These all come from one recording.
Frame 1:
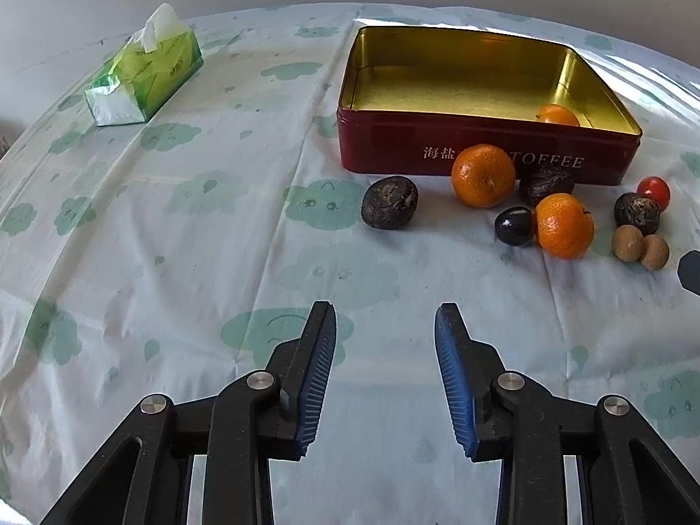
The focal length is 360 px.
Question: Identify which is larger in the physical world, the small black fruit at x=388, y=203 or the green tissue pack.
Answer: the green tissue pack

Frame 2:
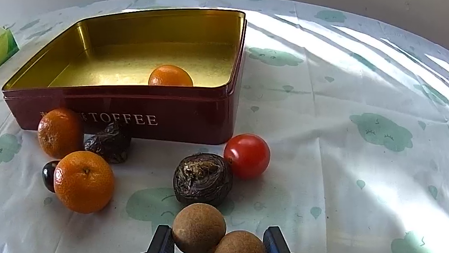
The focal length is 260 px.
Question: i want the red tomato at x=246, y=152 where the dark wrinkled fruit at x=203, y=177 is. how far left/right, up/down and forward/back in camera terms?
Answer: left 1.0 in, then down 0.6 in, then back 0.4 in

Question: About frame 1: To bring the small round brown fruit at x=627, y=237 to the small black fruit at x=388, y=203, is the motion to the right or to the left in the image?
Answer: left

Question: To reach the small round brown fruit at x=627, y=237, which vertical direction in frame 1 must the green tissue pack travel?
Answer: down

